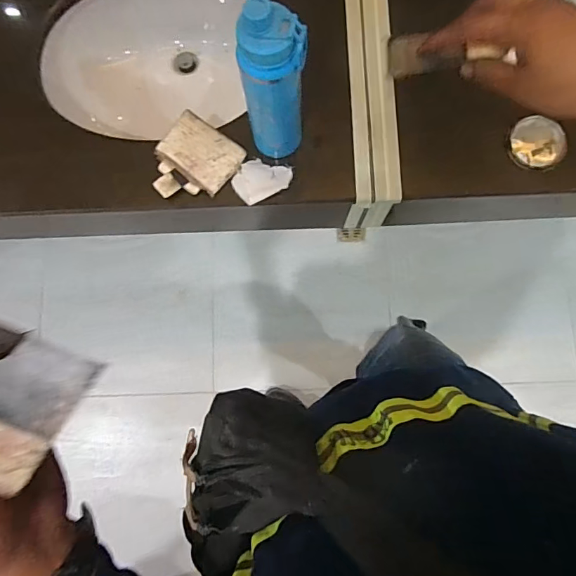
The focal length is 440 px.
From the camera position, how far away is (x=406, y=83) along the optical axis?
0.740m

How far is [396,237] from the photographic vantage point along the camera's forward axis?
5.041 feet

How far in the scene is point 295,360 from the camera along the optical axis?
1522 millimetres

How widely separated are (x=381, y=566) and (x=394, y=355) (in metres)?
0.566

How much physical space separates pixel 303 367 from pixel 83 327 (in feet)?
2.658

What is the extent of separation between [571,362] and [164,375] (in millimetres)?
1376

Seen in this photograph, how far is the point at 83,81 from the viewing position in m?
0.873

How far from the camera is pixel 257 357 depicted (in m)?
1.525

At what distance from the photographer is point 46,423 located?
25.5 centimetres

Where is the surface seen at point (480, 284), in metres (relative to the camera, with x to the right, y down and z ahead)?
(0.680, -0.014, 1.543)

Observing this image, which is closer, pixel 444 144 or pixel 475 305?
pixel 444 144

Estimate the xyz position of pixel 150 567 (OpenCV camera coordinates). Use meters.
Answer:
(-0.422, 0.859, 1.338)

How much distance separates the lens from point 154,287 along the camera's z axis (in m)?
1.626

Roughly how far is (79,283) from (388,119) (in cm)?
129.3

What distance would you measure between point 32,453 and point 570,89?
1.422ft

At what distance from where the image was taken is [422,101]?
2.459 feet

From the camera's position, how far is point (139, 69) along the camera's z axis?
0.931 m

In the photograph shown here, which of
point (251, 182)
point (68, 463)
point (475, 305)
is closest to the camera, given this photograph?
point (251, 182)

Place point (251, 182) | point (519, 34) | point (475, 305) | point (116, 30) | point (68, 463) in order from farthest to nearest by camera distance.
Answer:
point (475, 305) → point (68, 463) → point (116, 30) → point (251, 182) → point (519, 34)

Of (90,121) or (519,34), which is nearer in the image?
(519,34)

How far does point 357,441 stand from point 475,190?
583 millimetres

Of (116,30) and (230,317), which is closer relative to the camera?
(116,30)

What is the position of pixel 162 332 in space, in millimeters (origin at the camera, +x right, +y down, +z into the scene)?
(-451, 160, 1569)
